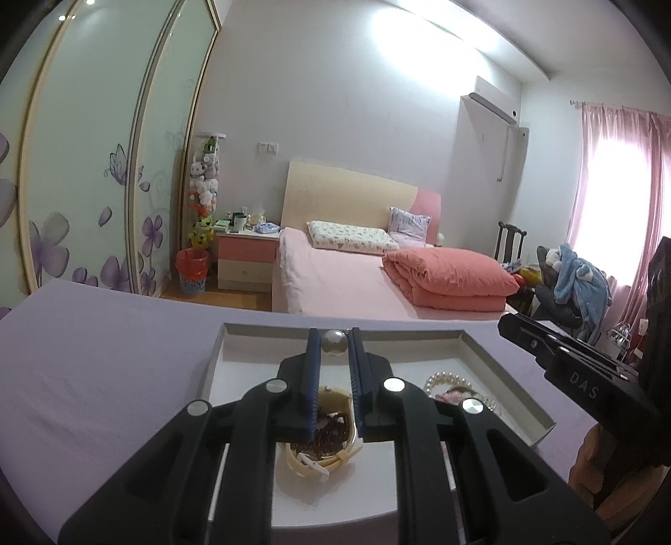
Distance from camera: which is greater, pixel (x=174, y=108) or the shallow white tray at (x=216, y=360)? If something is missing from the image, reply "N/A".
Answer:
pixel (x=174, y=108)
what is distance of pixel (x=184, y=111) to the camera
Answer:
5 feet
Can you see a pink bed? (yes/no)
Answer:
yes
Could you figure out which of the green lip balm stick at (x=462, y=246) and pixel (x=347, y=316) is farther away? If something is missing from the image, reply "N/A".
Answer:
N/A
